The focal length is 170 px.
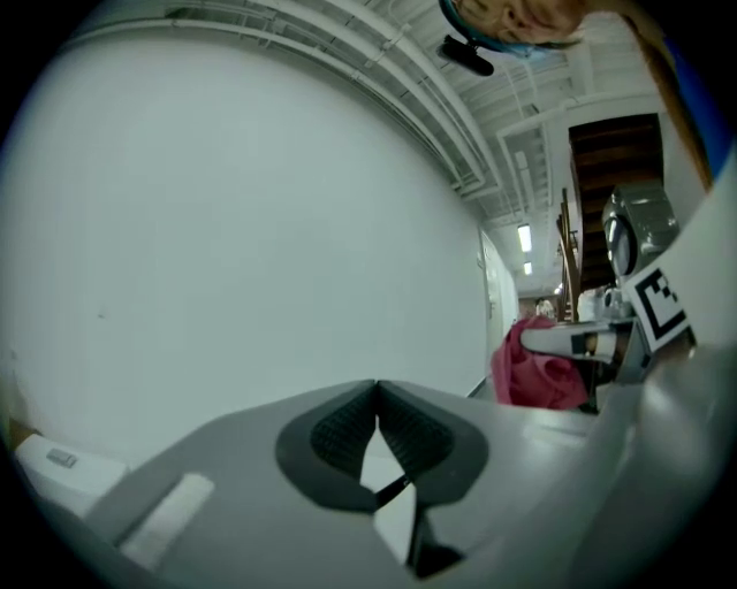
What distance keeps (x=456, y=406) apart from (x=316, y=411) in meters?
0.063

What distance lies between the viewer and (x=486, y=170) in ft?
4.769

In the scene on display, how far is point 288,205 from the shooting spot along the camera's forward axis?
526 mm

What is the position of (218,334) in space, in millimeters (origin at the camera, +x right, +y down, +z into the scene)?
(-405, 105, 361)

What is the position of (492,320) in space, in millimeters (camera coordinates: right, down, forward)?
(1679, 364, 2135)

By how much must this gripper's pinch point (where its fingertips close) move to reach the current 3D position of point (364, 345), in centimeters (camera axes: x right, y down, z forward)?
(-3.9, 15.1, 56.2)

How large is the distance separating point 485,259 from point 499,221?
91.8 cm

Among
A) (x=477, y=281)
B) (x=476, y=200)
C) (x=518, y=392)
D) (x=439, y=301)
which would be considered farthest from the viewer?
(x=476, y=200)

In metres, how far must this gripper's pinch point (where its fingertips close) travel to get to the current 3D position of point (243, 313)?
0.473

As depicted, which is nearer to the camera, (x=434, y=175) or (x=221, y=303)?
(x=221, y=303)

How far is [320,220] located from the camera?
605mm

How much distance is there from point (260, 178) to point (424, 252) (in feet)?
3.074

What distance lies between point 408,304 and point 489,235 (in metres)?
2.887

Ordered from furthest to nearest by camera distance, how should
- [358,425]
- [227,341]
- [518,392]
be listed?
[227,341]
[518,392]
[358,425]

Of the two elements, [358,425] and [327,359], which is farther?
[327,359]

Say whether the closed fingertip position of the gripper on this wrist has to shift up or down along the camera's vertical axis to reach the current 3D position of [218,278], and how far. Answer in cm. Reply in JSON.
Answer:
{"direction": "up", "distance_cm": 9.5}

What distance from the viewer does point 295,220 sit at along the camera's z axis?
0.540m

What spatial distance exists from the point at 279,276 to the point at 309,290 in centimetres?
10.6

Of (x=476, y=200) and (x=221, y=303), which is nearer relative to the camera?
(x=221, y=303)

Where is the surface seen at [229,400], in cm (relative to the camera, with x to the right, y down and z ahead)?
(-38.8, 29.1, 34.7)

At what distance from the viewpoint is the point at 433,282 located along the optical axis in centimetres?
109.4

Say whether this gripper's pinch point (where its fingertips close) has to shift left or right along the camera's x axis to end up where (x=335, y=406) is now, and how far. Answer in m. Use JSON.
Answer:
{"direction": "left", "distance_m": 0.025}

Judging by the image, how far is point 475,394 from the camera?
1568 millimetres

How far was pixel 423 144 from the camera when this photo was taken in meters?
1.333

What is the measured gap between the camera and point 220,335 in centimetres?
36.5

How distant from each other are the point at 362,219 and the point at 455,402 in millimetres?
781

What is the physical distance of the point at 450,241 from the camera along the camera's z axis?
1388 mm
